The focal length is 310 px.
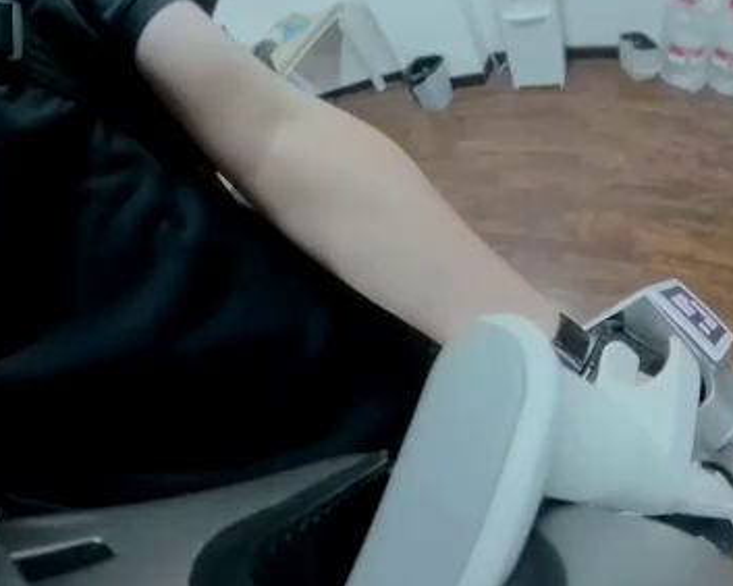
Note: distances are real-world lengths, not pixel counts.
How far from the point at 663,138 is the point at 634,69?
51.0 centimetres

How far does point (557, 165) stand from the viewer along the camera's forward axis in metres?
1.27

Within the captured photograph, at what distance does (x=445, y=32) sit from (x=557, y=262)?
147.4 cm

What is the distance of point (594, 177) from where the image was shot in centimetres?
114.7

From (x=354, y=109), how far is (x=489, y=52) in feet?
3.78

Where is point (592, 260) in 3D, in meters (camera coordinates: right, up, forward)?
(0.875, 0.131, 1.042)

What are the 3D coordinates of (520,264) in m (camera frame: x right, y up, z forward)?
(0.633, 0.119, 1.204)

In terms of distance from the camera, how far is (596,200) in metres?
1.11

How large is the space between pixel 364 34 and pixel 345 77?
53.0cm

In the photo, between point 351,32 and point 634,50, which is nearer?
point 634,50

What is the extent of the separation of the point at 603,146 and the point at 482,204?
2.161ft

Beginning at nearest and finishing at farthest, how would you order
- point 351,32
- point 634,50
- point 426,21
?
point 634,50 → point 426,21 → point 351,32

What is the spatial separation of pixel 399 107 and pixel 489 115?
733mm

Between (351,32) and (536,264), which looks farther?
(351,32)

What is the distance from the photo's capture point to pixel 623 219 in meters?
1.02

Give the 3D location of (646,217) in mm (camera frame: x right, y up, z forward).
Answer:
(1114, 315, 967)

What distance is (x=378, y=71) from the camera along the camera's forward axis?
212.8cm

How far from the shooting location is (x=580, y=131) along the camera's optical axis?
49.67 inches

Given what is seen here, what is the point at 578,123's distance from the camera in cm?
128.0

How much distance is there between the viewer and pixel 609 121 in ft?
3.90

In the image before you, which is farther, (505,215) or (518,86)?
(518,86)

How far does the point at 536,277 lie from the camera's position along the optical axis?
3.767ft

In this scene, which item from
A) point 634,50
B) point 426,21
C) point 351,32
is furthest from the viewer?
point 351,32
